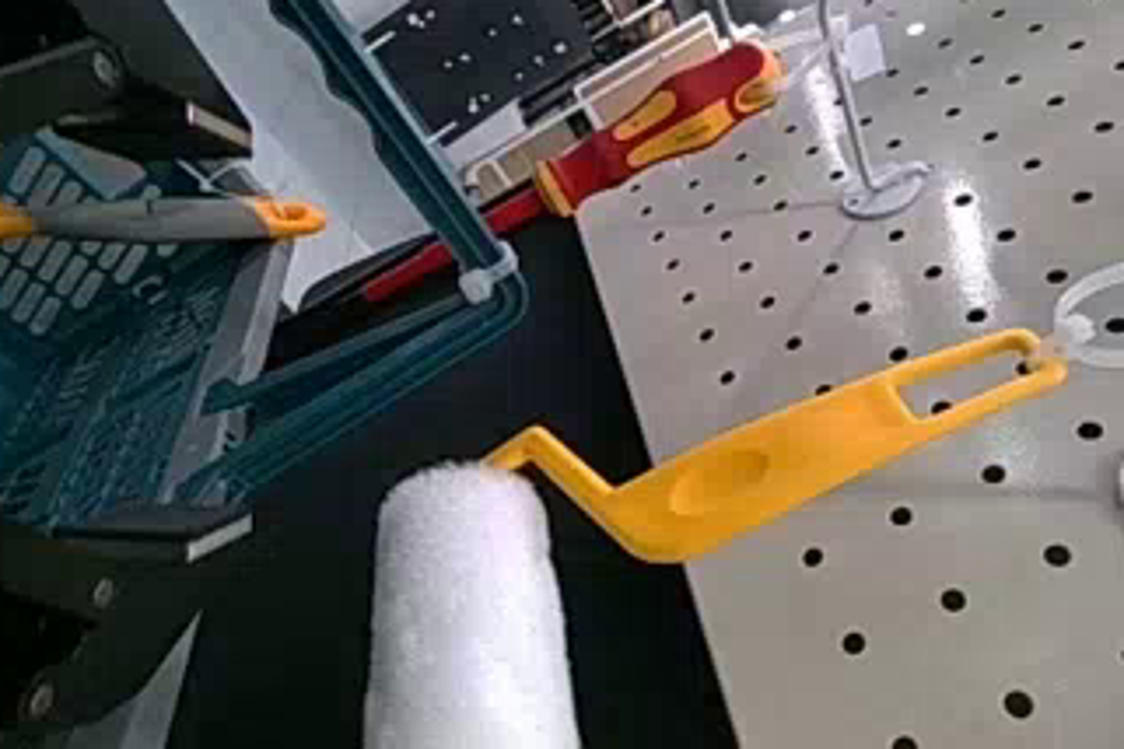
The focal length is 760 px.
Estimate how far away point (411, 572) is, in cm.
16.5
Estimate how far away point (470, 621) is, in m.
0.15
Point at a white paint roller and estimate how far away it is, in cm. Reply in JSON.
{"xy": [467, 687], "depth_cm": 14.3}
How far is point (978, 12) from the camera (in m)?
0.39
